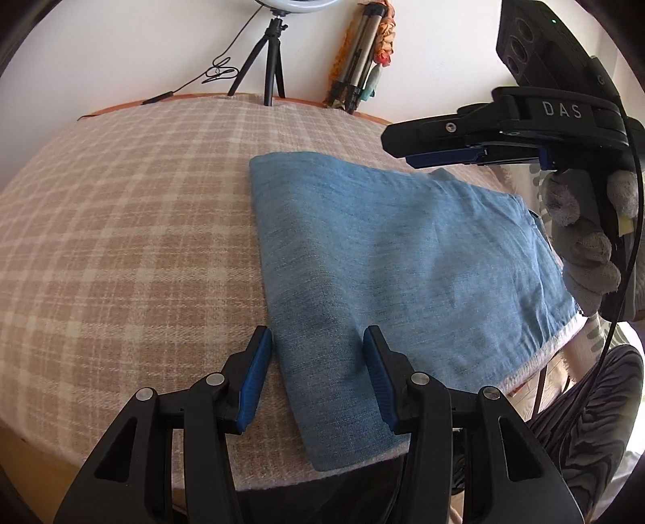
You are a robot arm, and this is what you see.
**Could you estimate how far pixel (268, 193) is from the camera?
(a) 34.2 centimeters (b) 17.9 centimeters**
(b)

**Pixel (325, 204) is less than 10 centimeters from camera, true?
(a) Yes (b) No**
(b)

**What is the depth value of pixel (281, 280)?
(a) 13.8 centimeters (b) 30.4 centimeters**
(a)

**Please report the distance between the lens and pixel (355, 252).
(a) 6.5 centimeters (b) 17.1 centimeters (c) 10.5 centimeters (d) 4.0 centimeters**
(b)

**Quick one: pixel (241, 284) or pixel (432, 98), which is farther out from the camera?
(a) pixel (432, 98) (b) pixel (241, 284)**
(a)

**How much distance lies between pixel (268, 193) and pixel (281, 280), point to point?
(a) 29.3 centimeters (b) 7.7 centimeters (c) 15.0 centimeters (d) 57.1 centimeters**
(b)

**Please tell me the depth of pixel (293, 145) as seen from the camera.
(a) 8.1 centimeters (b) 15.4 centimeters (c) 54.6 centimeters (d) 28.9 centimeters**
(d)

